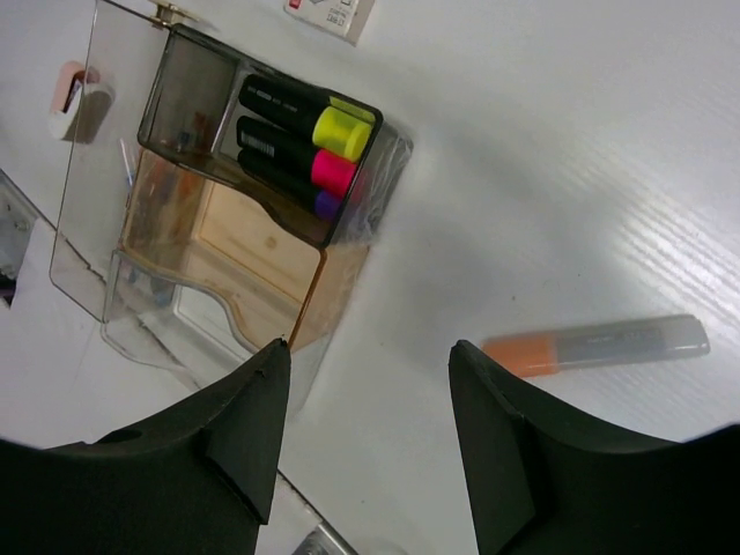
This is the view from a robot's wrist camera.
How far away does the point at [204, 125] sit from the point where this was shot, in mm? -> I'd say 339 mm.
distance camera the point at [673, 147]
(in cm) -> Close to 23.5 cm.
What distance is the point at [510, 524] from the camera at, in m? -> It's about 0.085 m away.
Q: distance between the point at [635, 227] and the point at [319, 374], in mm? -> About 234 mm apart.
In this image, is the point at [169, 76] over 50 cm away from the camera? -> nope
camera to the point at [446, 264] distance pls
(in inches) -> I'd estimate 11.6 in.
